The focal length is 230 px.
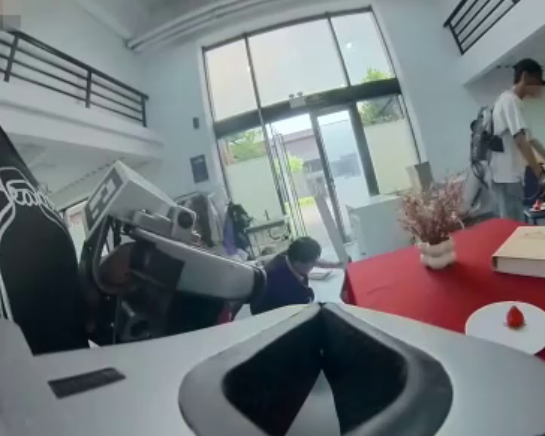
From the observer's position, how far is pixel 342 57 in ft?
10.829

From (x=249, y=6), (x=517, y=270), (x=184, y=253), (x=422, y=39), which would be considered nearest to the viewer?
(x=184, y=253)

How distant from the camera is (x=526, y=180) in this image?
1241 millimetres

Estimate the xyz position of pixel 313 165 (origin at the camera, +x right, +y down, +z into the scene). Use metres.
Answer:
(0.687, -0.896, 3.739)

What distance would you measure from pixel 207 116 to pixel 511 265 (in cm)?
431.4

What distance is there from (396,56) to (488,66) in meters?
1.556

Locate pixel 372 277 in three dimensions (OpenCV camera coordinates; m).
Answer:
(0.307, 0.196, 0.660)

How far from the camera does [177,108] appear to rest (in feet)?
12.683

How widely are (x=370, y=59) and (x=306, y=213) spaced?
3040mm

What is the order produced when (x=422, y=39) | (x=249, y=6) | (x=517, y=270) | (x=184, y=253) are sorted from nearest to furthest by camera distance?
(x=184, y=253) → (x=517, y=270) → (x=422, y=39) → (x=249, y=6)

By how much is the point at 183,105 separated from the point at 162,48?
148.5 centimetres

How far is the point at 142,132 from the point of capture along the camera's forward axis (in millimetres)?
3593

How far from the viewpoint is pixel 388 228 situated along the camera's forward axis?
2.422m

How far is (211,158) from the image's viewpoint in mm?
3836

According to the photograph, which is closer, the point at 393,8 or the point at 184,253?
the point at 184,253

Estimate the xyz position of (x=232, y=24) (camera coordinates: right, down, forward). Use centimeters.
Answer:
(-92.8, -357.6, 346.2)

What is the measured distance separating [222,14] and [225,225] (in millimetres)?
3707

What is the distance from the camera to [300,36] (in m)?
3.405

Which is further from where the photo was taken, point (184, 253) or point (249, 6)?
point (249, 6)

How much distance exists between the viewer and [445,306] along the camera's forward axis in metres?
0.388

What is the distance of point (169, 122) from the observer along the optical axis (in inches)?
154.25

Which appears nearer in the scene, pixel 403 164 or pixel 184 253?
pixel 184 253

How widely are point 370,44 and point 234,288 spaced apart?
4675 mm
